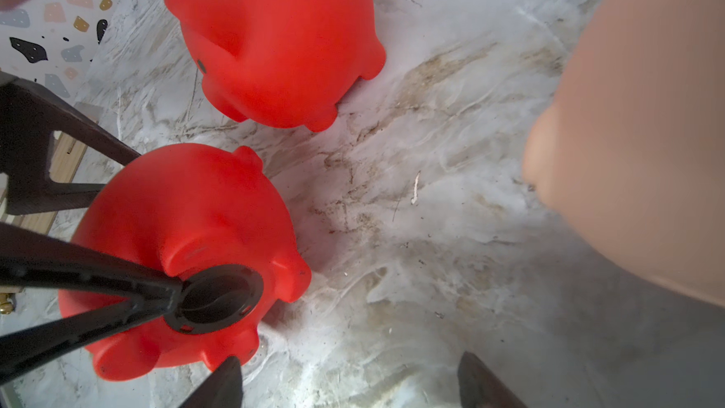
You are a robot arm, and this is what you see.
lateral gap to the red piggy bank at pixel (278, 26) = Left: 0.036 meters.
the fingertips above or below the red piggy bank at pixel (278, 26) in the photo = Below.
